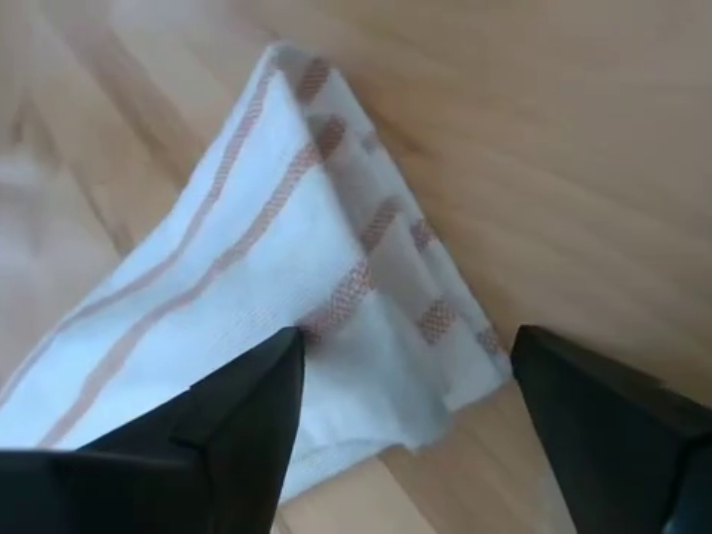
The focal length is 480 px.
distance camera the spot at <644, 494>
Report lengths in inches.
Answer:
Estimated at 2.7 inches.
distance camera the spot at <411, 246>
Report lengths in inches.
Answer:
Estimated at 4.9 inches.
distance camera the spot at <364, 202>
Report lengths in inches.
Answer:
Estimated at 5.1 inches.
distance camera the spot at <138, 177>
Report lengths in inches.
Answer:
Estimated at 8.8 inches.
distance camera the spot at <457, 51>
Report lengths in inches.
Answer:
Estimated at 5.0 inches.
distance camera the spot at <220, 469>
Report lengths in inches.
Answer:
Estimated at 2.5 inches.
